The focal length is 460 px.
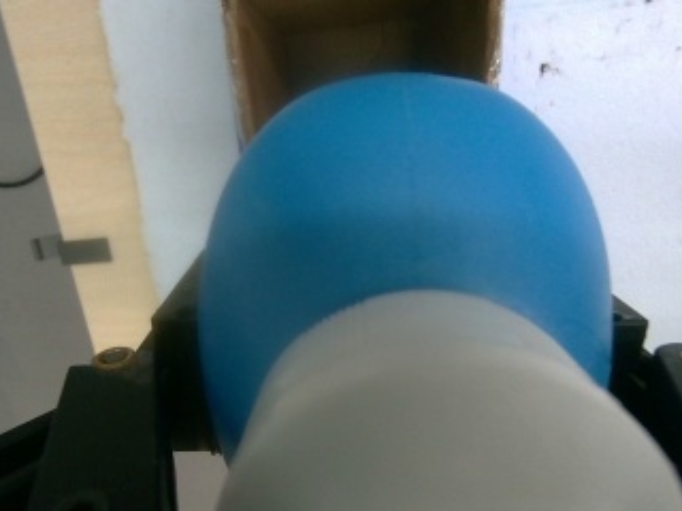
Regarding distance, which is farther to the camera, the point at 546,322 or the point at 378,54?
the point at 378,54

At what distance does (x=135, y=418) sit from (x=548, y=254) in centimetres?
7.4

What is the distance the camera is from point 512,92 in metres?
0.328

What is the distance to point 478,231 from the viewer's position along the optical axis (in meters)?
0.079

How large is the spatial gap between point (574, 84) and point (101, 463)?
36.0 centimetres

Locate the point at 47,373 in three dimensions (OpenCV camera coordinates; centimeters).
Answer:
(-77.6, 31.4, 119.7)

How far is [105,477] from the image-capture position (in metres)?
0.060

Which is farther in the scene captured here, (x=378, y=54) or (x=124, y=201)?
(x=124, y=201)

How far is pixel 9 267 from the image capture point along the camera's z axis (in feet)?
3.654

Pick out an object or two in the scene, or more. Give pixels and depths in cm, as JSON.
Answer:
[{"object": "white cap", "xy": [442, 420], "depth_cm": 5.4}, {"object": "bottle", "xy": [403, 213], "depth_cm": 7.9}]

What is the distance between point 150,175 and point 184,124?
0.050 m

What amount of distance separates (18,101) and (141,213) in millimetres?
889

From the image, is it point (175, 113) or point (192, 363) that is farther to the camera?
point (175, 113)

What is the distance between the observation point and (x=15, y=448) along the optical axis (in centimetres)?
7.7

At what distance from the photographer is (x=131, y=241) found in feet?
1.263

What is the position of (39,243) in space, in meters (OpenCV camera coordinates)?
(-0.276, -0.011, 0.413)

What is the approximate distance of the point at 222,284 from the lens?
3.48 inches

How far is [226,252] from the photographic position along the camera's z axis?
0.089 m
